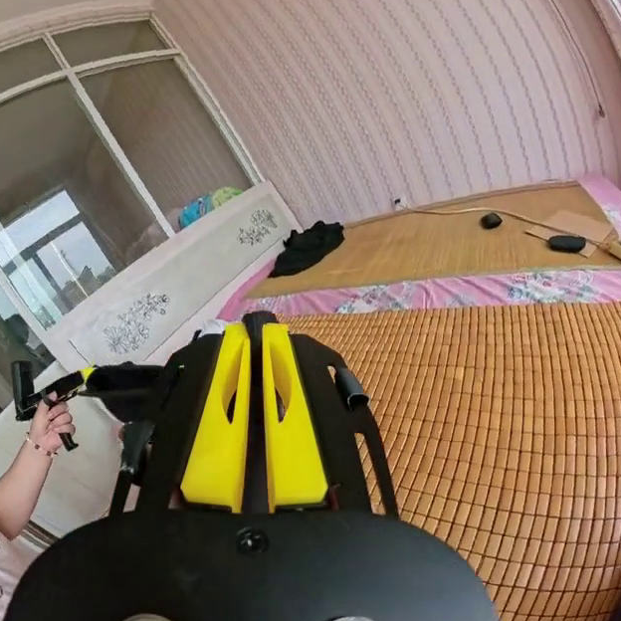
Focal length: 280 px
[request] Less than 0.12 metres from the camera: is that where the spot at pixel 197,480 is?
A. No B. Yes
[reply] B. Yes
[request] how far between the spot at pixel 247,252 and the spot at pixel 476,148
A. 5.0 metres B. 1.5 metres C. 2.7 metres D. 9.2 metres
[reply] B. 1.5 metres
[request] Tell me the distance from the viewpoint to the spot at pixel 247,252.
A. 2.5 metres B. 1.7 metres
[reply] B. 1.7 metres
[request] closer one? the spot at pixel 476,148 / the spot at pixel 282,246
A. the spot at pixel 282,246 B. the spot at pixel 476,148
[reply] B. the spot at pixel 476,148
[request] What distance is the spot at pixel 469,207 from the camera at?
A. 0.3 metres B. 0.6 metres C. 1.3 metres D. 2.7 metres
[reply] C. 1.3 metres
[request] What depth would a depth sensor at the camera report for the spot at pixel 320,157?
A. 3.1 metres B. 1.6 metres C. 11.2 metres D. 5.9 metres
[reply] B. 1.6 metres
[request] What depth would a depth sensor at the camera report for the spot at pixel 317,130?
A. 1.5 metres B. 1.0 metres
[reply] A. 1.5 metres
